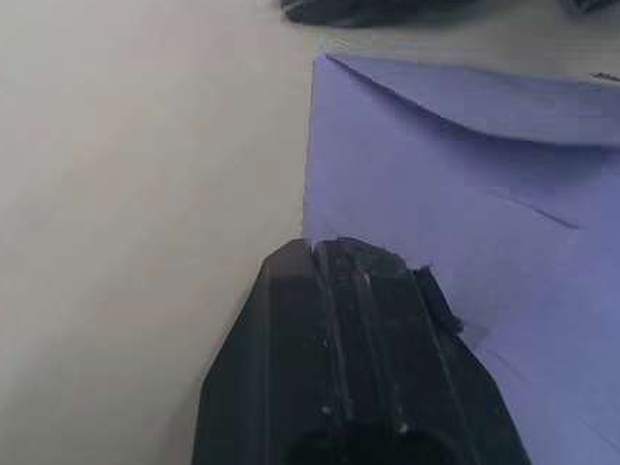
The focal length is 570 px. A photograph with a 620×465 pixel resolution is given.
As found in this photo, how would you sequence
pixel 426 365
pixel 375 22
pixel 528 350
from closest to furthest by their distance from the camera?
pixel 426 365, pixel 528 350, pixel 375 22

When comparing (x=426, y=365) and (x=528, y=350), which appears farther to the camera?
(x=528, y=350)

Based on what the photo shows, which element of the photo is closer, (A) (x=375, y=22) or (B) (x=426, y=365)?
(B) (x=426, y=365)

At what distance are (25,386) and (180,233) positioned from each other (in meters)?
0.04

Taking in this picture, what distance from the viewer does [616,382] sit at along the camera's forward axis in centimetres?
8.8

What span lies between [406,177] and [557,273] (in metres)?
0.03

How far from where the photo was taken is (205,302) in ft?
0.31

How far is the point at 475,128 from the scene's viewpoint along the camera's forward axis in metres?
0.11

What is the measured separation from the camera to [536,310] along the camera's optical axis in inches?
3.69

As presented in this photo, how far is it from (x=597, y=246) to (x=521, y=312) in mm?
19

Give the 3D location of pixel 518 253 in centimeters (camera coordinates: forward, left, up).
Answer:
(9.8, -3.5, -0.3)

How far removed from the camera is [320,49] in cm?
13.0

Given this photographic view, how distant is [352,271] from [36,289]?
0.177 ft

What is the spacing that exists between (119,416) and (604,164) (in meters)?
0.10

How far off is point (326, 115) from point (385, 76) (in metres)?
0.02

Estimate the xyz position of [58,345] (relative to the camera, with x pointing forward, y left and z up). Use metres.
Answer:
(0.088, 0.040, -0.018)

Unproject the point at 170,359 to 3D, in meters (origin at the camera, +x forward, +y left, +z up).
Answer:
(0.089, 0.022, -0.020)

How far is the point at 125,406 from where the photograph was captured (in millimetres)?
85

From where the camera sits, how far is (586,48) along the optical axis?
14.0cm

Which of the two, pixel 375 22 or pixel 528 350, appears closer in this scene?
pixel 528 350

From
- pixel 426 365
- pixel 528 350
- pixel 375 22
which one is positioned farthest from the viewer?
pixel 375 22

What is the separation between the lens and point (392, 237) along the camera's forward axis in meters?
0.10

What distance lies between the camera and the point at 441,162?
10.6cm
